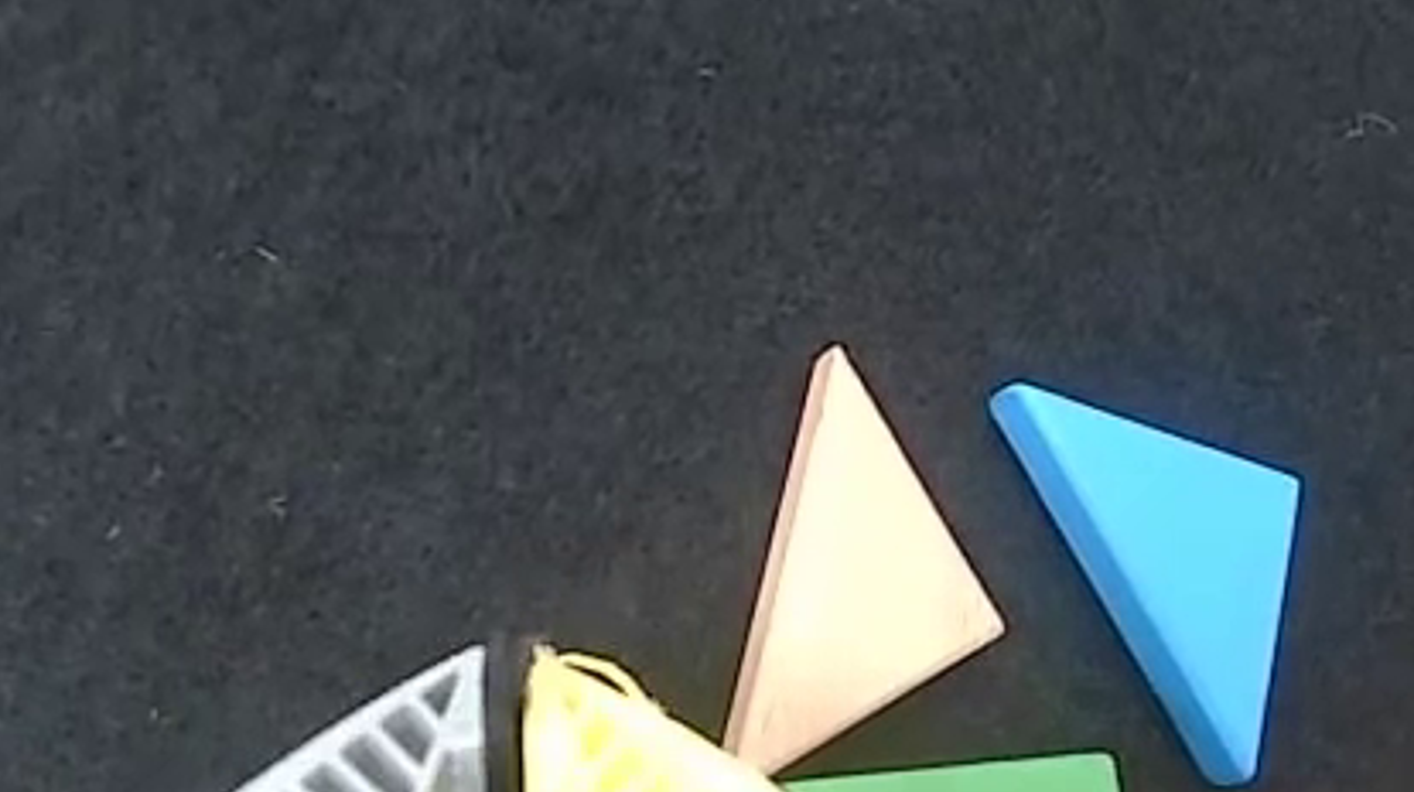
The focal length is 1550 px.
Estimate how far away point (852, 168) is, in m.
0.176
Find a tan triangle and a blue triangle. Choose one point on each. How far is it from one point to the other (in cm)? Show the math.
Tan triangle: at (876, 602), depth ≈ 15.7 cm
Blue triangle: at (1180, 527), depth ≈ 16.5 cm
Offset across the image ≈ 3.4 cm
Depth offset = 16.5 - 15.7 = 0.8 cm
Straight-line distance = √(offset across the image² + depth offset²) = √(3.4² + 0.8²) = 3.5 cm
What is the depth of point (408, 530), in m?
0.160
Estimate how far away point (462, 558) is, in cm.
16.0
